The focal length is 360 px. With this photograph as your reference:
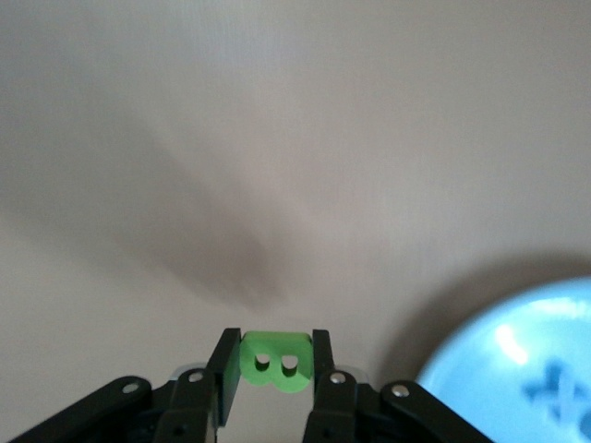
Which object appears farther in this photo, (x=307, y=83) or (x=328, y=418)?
(x=307, y=83)

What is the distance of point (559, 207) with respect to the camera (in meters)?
0.198

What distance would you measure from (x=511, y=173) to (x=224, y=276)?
16.8cm

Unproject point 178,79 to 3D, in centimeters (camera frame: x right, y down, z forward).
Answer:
(-6.1, -7.4, 18.1)

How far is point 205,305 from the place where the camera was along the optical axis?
8.15 inches

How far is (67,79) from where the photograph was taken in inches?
7.07

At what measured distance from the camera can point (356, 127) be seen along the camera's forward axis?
7.36 inches

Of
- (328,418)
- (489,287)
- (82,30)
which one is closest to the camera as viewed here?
(328,418)

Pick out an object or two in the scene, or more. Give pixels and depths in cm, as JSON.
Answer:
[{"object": "bright green letter", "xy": [274, 364], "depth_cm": 14.5}]

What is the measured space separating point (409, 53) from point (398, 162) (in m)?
0.055

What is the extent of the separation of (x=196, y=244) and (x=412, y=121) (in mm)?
134

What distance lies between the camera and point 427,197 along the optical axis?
19.6cm

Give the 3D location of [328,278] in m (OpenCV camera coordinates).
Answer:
(0.017, 0.030, 0.205)

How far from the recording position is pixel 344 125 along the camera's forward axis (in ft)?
0.613

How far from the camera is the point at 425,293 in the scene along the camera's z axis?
0.208 metres

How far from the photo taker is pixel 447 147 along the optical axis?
19.0 centimetres

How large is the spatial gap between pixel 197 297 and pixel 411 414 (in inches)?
5.52

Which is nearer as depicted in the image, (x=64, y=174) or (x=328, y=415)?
(x=328, y=415)
